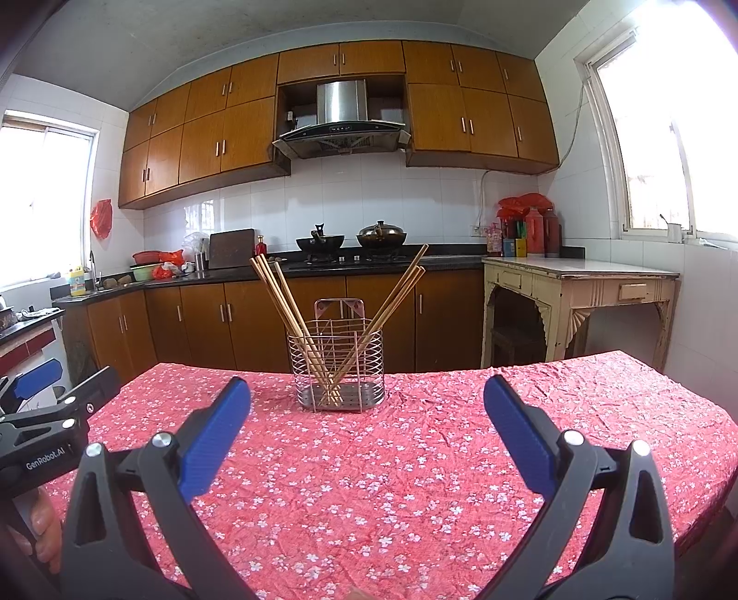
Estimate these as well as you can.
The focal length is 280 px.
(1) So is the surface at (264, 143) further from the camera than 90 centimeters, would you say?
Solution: yes
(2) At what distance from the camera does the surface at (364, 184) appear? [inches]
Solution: Maybe 77.9 inches.
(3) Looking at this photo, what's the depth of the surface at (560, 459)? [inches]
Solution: The camera is 2.3 inches from the surface at (560, 459).
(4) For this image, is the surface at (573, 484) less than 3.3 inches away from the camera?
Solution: yes
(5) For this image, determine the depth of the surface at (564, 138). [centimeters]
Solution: Maybe 139.7 centimeters.
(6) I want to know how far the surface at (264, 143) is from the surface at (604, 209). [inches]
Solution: They're about 86.0 inches apart.
